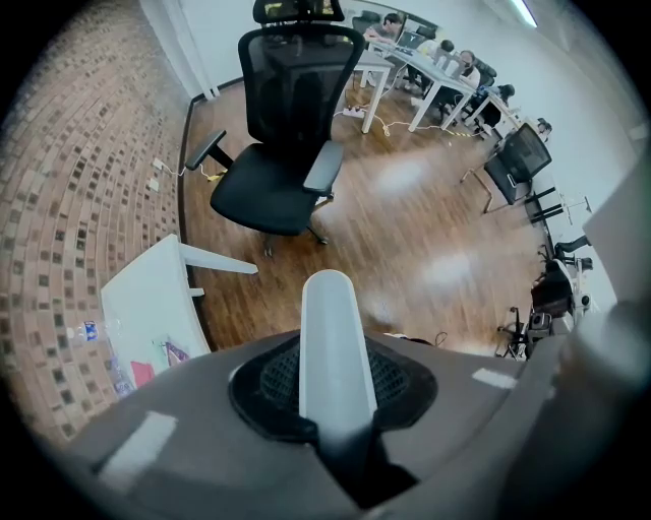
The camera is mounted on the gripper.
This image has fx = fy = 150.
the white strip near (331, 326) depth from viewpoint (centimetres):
8
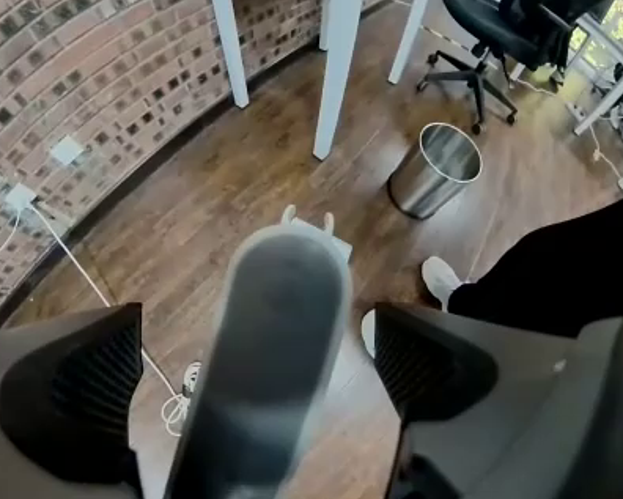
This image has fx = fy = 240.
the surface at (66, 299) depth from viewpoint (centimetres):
70
